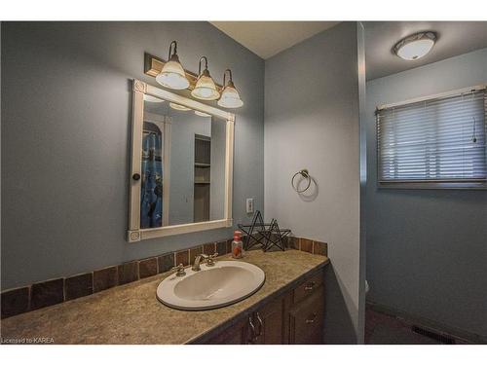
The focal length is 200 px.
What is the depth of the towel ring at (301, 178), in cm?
135.2
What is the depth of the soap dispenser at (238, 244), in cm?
121.3
